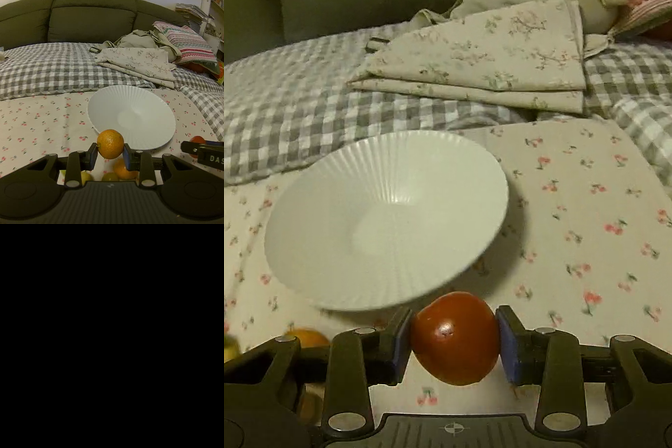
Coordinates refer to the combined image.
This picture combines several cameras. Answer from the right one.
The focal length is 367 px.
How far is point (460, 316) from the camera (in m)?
0.12
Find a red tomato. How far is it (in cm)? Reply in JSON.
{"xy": [455, 337], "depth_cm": 11.9}
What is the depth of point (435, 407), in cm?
21.0
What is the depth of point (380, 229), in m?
0.33
